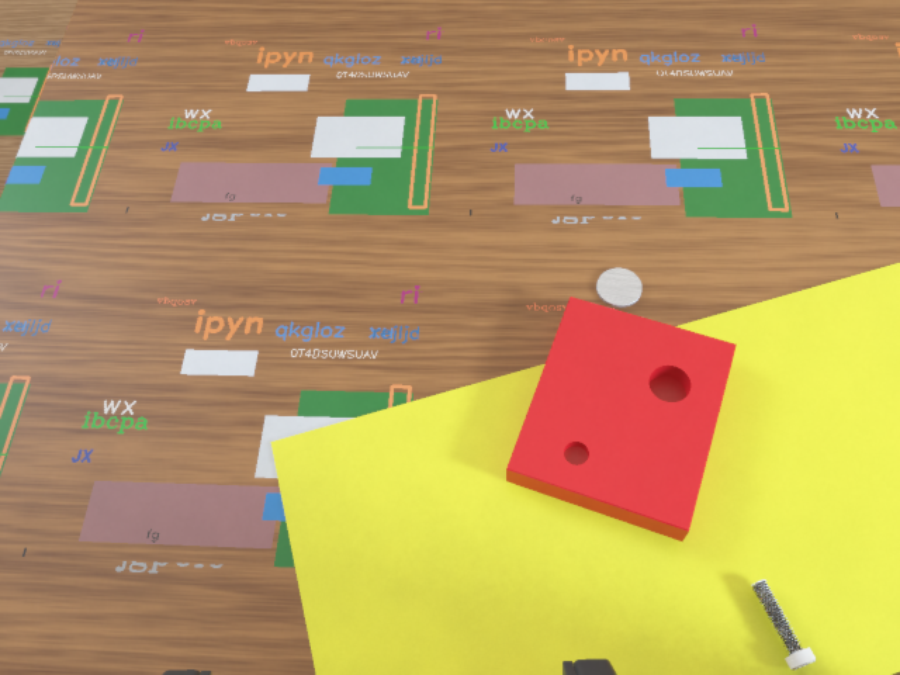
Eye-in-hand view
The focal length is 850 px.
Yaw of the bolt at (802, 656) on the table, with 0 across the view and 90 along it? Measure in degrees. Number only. 69
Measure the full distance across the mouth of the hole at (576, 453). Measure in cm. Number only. 1
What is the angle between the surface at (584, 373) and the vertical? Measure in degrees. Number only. 90
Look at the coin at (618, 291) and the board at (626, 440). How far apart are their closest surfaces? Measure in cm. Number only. 1
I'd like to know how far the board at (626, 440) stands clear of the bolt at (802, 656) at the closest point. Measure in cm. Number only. 3
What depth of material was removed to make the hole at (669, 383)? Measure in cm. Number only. 1
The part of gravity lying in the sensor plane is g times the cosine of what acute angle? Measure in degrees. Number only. 61
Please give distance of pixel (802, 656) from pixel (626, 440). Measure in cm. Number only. 9
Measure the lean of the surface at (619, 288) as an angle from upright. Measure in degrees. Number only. 90
